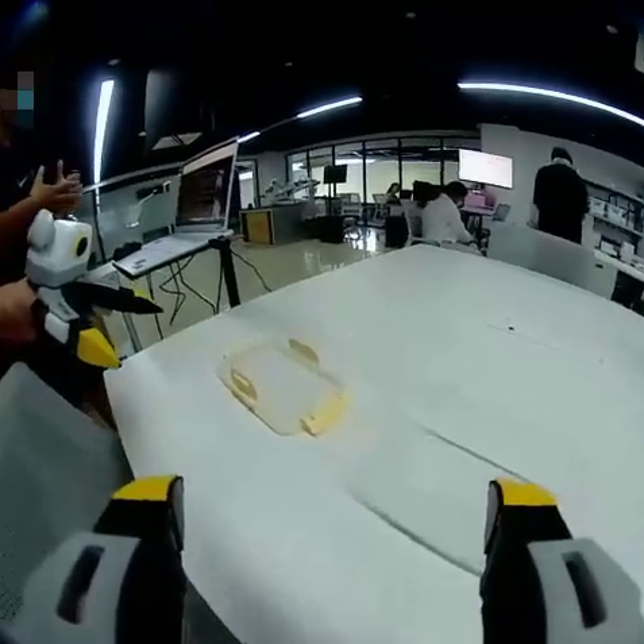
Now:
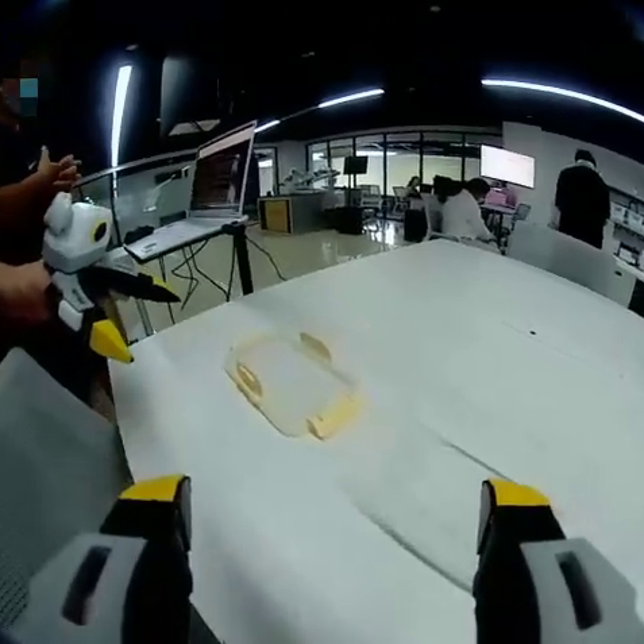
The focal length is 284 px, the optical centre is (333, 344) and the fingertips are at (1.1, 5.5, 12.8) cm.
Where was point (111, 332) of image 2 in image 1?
[98, 339]
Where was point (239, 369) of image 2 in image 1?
[233, 375]
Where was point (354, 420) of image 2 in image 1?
[344, 417]
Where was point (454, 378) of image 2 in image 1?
[438, 375]
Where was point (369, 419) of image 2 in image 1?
[358, 415]
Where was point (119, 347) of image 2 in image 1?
[107, 353]
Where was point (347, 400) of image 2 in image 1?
[337, 399]
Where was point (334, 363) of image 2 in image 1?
[321, 366]
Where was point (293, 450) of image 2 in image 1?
[287, 447]
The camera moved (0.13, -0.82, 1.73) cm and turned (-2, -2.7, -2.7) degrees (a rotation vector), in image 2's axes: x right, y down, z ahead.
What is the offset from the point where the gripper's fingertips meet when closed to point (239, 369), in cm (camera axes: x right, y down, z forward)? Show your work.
In image 1: (233, 375)
Lens distortion: small
With the camera's turn undone = (233, 375) rotated by (2, 2.7, 2.7) degrees = (247, 360)
Shift in y = 360 - 369 = -9 px, too small to triangulate
Estimated depth ~ 32.0 cm
Right of the camera ~ -11.0 cm
Down from the camera ~ 2.9 cm
Offset = (right, down, depth) - fingertips = (-11.0, 2.9, 32.0) - (1.1, 5.5, 12.8) = (-12.1, -2.6, 19.2) cm
Between the fingers? no
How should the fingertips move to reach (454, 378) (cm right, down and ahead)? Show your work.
In image 1: (438, 375)
Lens distortion: small
With the camera's turn undone = (438, 375) rotated by (2, 2.7, 2.7) degrees = (452, 371)
Shift in y = 371 - 378 = -7 px, too small to triangulate
Estimated depth ~ 33.8 cm
Right of the camera ~ 15.5 cm
Down from the camera ~ 4.4 cm
Offset = (right, down, depth) - fingertips = (15.5, 4.4, 33.8) - (1.1, 5.5, 12.8) = (14.4, -1.1, 21.0) cm
Between the fingers? no
